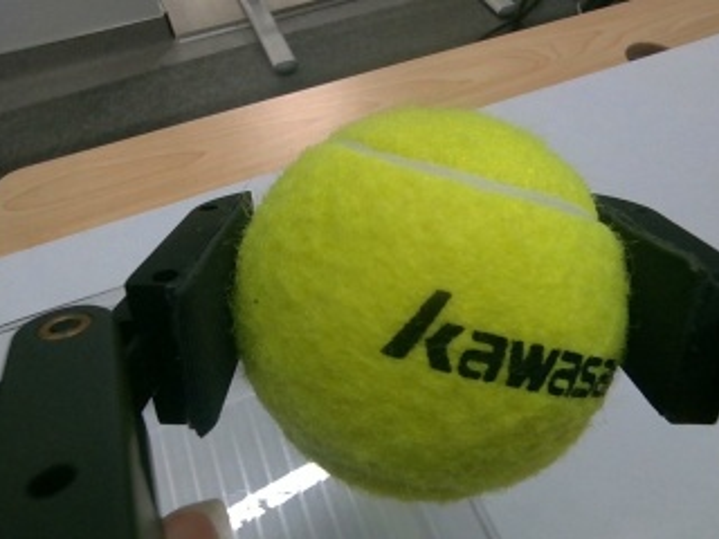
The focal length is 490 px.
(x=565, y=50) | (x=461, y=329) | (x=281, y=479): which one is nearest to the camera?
(x=461, y=329)

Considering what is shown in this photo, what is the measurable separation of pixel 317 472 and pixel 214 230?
0.160 meters

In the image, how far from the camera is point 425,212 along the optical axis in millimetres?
69

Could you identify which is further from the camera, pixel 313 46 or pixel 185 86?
pixel 313 46

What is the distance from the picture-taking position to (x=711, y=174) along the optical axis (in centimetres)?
31.9

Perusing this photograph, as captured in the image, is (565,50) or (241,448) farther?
(565,50)

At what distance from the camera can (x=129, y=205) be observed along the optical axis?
1.139 ft

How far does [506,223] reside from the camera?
69mm

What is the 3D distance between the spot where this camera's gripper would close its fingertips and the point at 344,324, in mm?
40

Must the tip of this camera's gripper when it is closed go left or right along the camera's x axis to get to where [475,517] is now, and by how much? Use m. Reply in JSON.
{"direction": "right", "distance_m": 0.040}

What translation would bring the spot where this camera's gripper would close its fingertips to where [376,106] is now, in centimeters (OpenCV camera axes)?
(0.4, -12.9, 29.1)

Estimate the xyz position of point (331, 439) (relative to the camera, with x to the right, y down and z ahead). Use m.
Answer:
(-0.004, 0.027, 0.079)

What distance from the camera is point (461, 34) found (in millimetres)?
1626

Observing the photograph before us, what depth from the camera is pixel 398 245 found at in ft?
0.226

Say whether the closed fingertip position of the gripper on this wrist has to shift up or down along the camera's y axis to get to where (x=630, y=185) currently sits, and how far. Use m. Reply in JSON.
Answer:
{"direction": "up", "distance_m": 0.051}

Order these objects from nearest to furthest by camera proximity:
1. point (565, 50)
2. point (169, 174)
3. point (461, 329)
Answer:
point (461, 329), point (169, 174), point (565, 50)

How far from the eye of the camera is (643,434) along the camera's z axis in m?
0.226

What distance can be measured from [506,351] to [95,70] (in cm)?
175.4

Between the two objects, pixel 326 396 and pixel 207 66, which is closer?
pixel 326 396

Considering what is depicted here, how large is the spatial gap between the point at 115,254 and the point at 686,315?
0.296 meters

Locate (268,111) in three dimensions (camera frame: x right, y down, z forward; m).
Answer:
(-0.073, -0.128, 0.398)

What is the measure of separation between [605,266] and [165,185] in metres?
0.337

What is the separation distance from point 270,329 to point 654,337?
0.067 meters

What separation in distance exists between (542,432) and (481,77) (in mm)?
400

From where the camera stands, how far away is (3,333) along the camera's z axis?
19.2 cm

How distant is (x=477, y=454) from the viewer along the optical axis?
0.246ft

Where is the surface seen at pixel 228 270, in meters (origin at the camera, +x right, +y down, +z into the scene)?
(-0.024, 0.000, 0.092)
